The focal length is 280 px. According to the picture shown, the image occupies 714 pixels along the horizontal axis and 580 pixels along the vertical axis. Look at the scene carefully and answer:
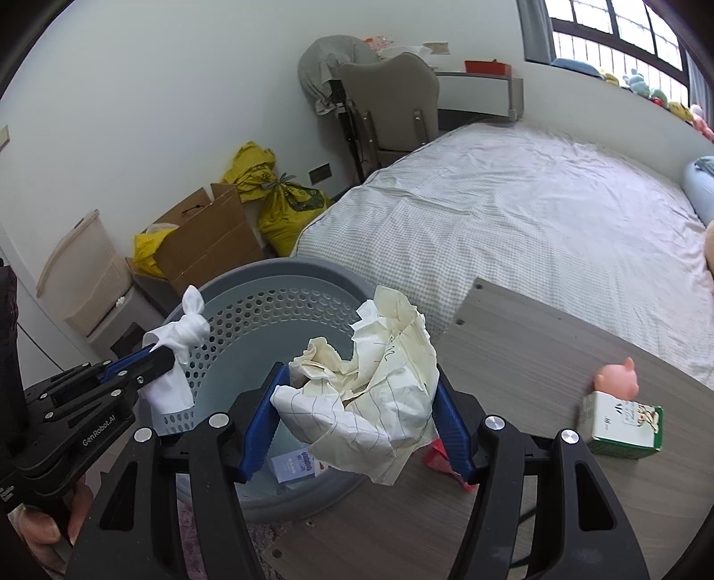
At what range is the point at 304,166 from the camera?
141.3 centimetres

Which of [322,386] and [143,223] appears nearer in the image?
[322,386]

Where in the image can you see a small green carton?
[625,424]

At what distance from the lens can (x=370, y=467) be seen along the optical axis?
85 mm

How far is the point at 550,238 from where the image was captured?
1.353 ft

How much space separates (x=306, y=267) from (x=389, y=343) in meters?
0.20

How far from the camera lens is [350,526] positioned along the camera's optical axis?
0.13 meters

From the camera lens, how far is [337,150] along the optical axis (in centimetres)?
152.2

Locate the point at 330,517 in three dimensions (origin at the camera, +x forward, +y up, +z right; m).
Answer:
(0.140, -0.146, -0.018)

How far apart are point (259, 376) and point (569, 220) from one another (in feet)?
2.17

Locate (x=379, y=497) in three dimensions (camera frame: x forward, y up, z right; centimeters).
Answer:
(14.6, -13.1, 1.5)

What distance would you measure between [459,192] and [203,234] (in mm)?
814

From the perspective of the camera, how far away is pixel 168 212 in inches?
36.59

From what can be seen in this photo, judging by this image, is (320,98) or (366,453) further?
(320,98)

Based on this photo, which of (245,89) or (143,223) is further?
(245,89)

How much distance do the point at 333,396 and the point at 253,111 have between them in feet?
4.66

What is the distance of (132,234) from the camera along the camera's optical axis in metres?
0.84

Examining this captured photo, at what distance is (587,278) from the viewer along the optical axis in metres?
0.33
